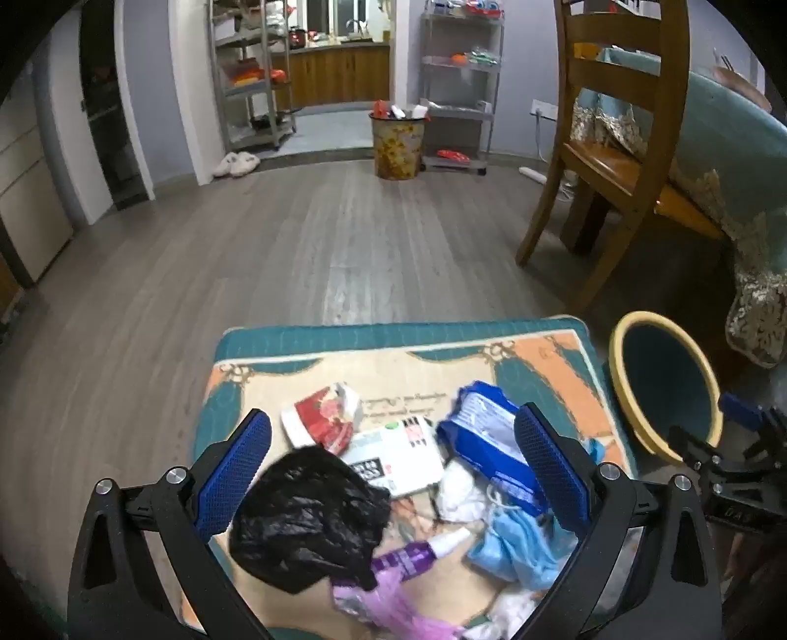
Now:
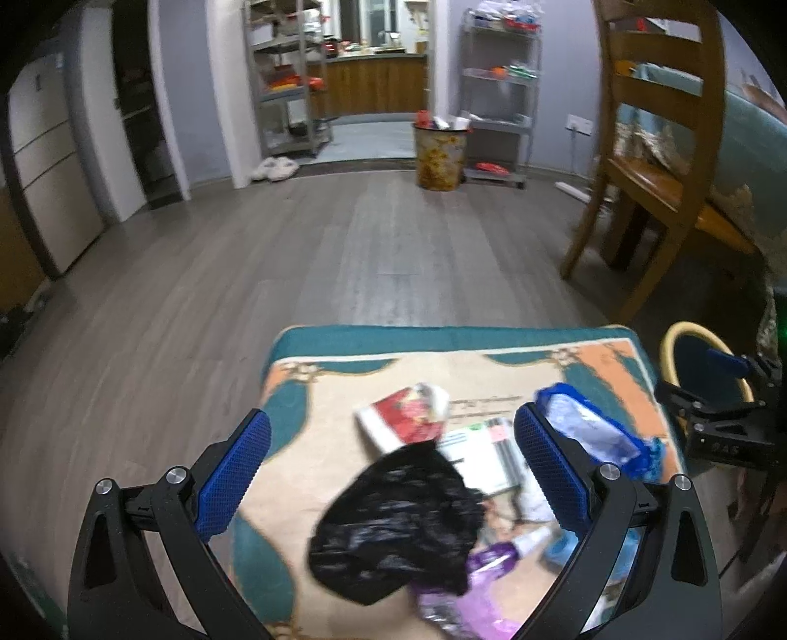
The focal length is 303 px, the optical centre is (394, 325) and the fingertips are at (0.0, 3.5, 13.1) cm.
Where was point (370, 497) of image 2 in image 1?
[277, 493]
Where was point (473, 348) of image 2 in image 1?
[400, 345]
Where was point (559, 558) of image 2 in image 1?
[479, 559]
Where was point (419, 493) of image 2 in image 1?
[319, 491]
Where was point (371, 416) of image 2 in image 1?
[290, 416]
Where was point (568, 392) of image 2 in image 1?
[484, 391]
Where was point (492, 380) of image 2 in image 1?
[418, 378]
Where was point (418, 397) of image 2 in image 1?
[335, 396]
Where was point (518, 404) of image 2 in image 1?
[444, 403]
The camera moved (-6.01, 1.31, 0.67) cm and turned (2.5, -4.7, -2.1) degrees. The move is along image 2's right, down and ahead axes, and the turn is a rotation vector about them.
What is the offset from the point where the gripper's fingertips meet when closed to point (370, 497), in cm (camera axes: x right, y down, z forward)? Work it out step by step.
In image 1: (277, 493)
Lens distortion: too large to triangulate
Depth ≈ 17.9 cm
Right of the camera ≈ -1.6 cm
Down from the camera ≈ 11.5 cm
From the fingertips = (right, down, depth) − fingertips = (-1.6, 11.5, 17.9) − (0.0, 3.5, 13.1) = (-1.6, 8.0, 4.8) cm
Between the fingers? no
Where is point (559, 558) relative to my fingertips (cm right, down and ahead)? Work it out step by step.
In image 1: (479, 559)
Lens distortion: too large to triangulate
Depth ≈ 16.4 cm
Right of the camera ≈ 13.5 cm
Down from the camera ≈ 19.0 cm
From the fingertips = (right, down, depth) − fingertips = (13.5, 19.0, 16.4) − (0.0, 3.5, 13.1) = (13.5, 15.5, 3.3) cm
Between the fingers? no
